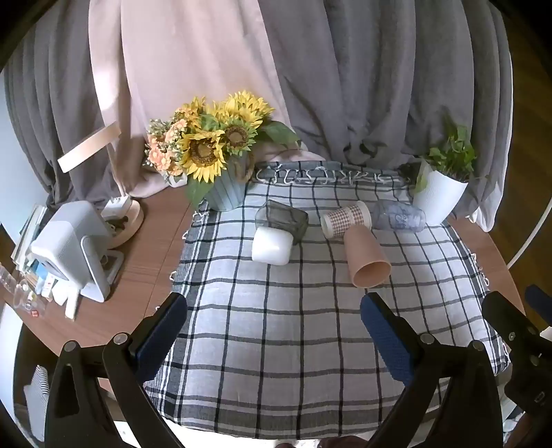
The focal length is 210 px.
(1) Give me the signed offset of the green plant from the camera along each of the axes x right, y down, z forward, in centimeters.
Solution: (36.5, -16.4, 33.7)
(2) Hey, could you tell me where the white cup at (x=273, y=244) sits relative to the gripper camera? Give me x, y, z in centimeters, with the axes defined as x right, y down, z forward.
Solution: (-0.1, 1.8, 36.1)
